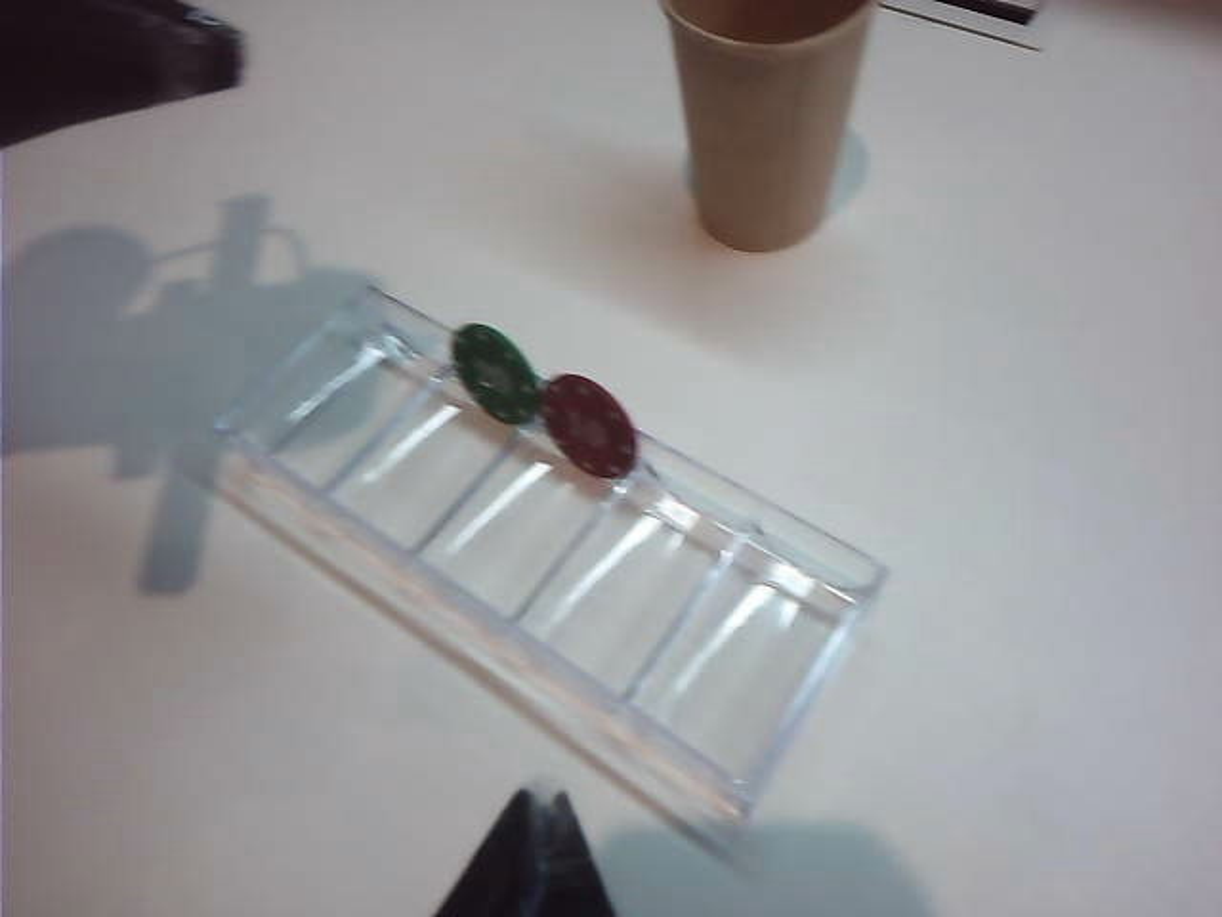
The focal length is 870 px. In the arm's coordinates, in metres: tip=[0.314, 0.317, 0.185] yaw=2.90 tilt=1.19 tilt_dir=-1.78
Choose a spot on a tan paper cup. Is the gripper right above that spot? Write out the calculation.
Tan paper cup: at (768, 115)
Where the gripper would land: below the picture
Offset right in the picture ≈ 0.047 m
Offset up in the picture ≈ 0.229 m
Picture right, in the arm's axes = (cos(yaw), sin(yaw)) = (cos(2.90), sin(2.90)) = (-0.971, 0.239)
Picture up, in the arm's axes = (-sin(yaw), cos(yaw)) = (-0.239, -0.971)
Move = offset right × picture right + offset up × picture up = 0.047 × (-0.971, 0.239) + 0.229 × (-0.239, -0.971) = (-0.100, -0.211) m
Goal = tip + move = (0.314, 0.317) + (-0.100, -0.211) = (0.214, 0.106) m
Length of the move = √((-0.100)² + (-0.211)²) = 0.233 m
Lined up (within 0.02 m)? 0.233 ≥ 0.02, so no
